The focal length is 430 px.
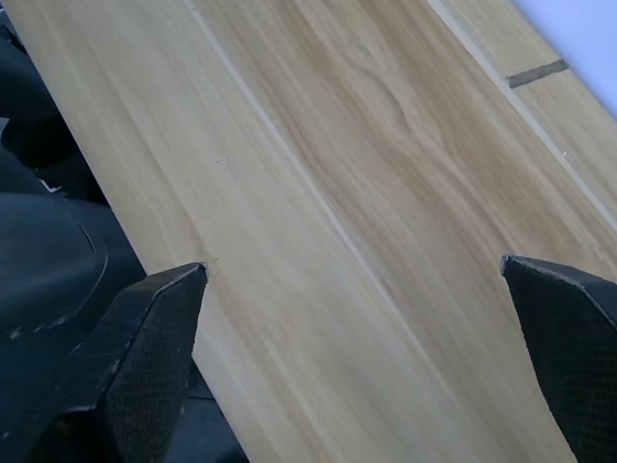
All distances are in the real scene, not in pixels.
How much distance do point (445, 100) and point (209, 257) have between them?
0.528ft

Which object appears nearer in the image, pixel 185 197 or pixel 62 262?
pixel 185 197

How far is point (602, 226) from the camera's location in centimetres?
23.0

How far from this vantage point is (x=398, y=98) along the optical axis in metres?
0.25

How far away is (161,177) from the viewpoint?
0.736 ft

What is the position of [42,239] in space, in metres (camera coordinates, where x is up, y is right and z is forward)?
(-0.005, -0.178, 0.288)

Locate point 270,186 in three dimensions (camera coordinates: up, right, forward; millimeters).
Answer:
(24, -20, 226)

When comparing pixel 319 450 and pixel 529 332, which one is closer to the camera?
pixel 529 332

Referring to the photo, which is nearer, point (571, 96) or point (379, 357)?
point (379, 357)

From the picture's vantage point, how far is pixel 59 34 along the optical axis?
24.7cm

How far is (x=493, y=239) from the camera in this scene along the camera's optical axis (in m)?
0.23

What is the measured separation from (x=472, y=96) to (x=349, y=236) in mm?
116

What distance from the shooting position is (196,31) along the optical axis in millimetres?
251

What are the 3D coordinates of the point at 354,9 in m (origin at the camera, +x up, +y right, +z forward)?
(0.137, 0.028, 0.262)

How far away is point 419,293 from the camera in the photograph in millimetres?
214

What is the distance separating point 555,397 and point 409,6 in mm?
254

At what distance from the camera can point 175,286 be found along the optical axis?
0.277ft

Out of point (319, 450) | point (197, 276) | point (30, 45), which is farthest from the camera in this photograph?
point (30, 45)

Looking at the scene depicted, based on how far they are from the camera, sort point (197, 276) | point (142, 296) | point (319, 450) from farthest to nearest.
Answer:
point (319, 450), point (197, 276), point (142, 296)

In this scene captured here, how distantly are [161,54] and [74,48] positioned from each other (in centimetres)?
4.9

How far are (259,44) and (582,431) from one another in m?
0.24

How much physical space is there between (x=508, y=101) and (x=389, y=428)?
0.638 feet

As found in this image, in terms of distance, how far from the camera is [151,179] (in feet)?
0.73
